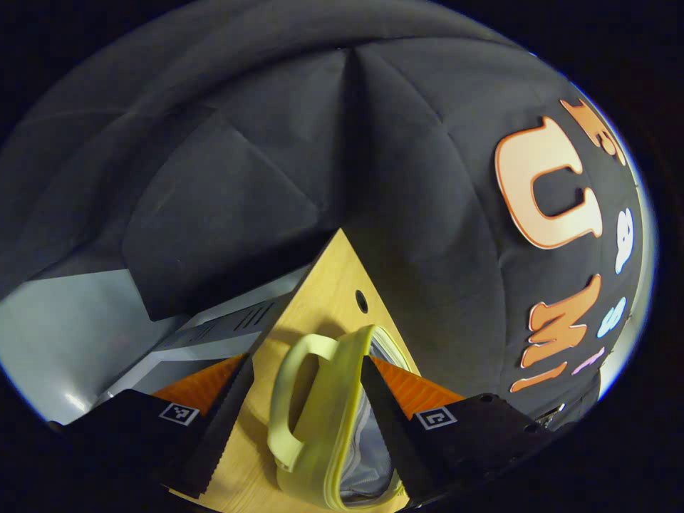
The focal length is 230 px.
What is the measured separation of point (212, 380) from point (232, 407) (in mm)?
20

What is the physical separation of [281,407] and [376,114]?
0.51 meters

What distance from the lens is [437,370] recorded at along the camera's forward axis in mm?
595

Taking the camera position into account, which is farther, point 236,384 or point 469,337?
point 469,337

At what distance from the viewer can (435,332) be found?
573mm

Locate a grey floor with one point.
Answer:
[63,335]

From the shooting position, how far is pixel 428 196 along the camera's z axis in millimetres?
426

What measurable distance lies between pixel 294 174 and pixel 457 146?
1.116 feet

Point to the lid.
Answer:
[348,399]

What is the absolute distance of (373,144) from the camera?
1.276 ft

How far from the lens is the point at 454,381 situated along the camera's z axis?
0.58m

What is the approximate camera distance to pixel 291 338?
8.69 inches

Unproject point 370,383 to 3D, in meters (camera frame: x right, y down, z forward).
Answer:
(0.021, 0.088, 0.120)

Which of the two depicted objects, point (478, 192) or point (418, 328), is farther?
point (418, 328)

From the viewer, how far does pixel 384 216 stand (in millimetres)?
464

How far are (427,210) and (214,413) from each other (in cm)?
47.8

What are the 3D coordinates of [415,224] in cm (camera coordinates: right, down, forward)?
(15.5, -7.7, 45.8)

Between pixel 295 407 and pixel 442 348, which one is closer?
pixel 295 407

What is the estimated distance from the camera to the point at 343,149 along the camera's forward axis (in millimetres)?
399
